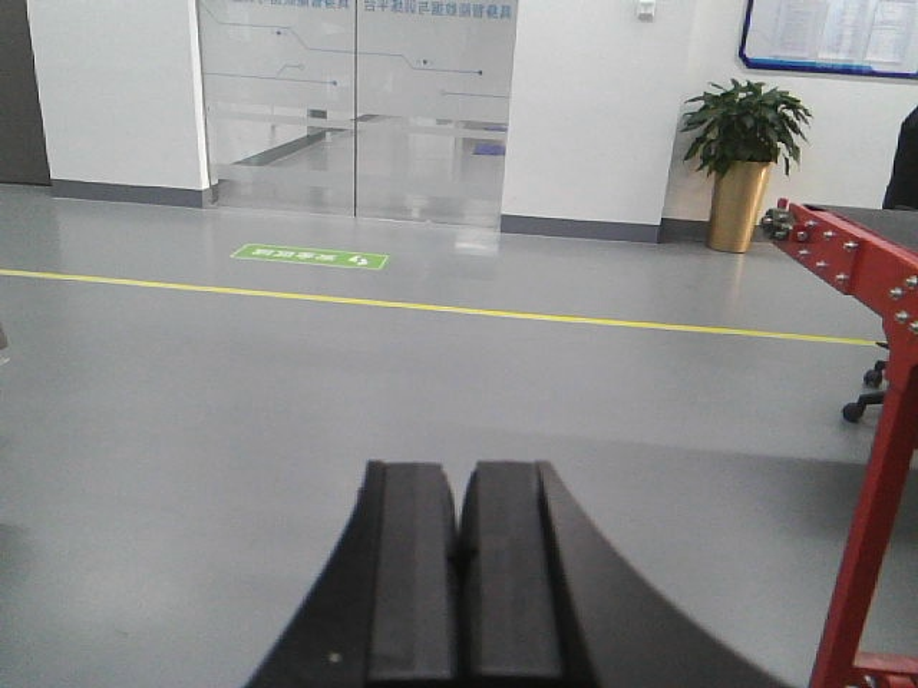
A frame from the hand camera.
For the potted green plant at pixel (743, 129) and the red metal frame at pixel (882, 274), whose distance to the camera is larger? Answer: The potted green plant
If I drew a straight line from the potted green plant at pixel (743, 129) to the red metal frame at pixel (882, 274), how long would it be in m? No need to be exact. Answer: About 3.03 metres
